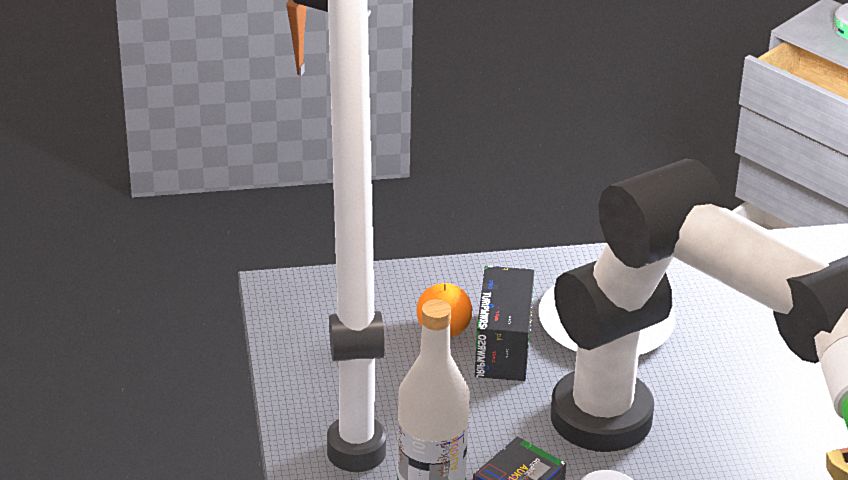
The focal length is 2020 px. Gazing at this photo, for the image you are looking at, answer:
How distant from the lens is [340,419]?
90.99 inches

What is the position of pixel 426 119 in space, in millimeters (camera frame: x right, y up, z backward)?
(5, 250, -4208)

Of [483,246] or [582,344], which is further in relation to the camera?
[483,246]

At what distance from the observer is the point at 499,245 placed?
12.672 feet

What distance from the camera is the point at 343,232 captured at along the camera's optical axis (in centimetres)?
218.0

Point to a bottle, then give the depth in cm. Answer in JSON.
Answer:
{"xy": [433, 406], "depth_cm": 212.9}

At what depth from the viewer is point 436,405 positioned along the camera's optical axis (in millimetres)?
2129

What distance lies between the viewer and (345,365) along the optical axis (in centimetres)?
225.3

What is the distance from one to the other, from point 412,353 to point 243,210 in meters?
1.49

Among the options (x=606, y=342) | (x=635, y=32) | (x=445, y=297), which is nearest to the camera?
(x=606, y=342)

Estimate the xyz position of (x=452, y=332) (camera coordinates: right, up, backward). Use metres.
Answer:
(0.035, -0.114, -2.500)

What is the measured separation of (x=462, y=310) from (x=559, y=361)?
135 millimetres

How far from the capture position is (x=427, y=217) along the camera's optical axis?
3.93 m

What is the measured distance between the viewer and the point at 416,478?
2.19m

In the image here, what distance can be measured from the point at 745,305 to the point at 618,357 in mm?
345

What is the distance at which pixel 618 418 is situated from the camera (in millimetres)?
2362

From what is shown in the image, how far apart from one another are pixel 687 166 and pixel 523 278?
1.333ft

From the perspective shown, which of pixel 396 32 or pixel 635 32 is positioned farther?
pixel 635 32
